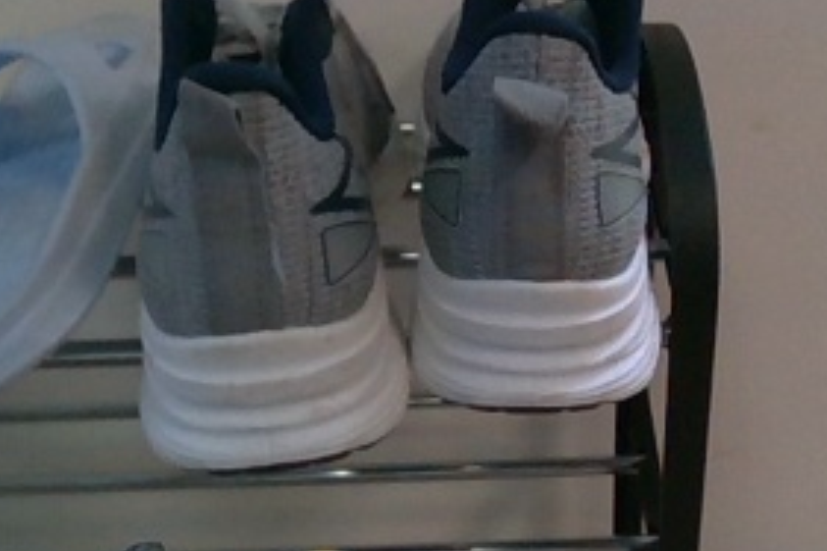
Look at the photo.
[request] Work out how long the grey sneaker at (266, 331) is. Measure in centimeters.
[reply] approximately 14.0 centimeters
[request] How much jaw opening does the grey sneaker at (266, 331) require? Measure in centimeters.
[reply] approximately 6.7 centimeters
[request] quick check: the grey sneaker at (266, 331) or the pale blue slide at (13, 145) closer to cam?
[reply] the grey sneaker
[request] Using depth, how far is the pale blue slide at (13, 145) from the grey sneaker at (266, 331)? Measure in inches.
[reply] approximately 5.6 inches
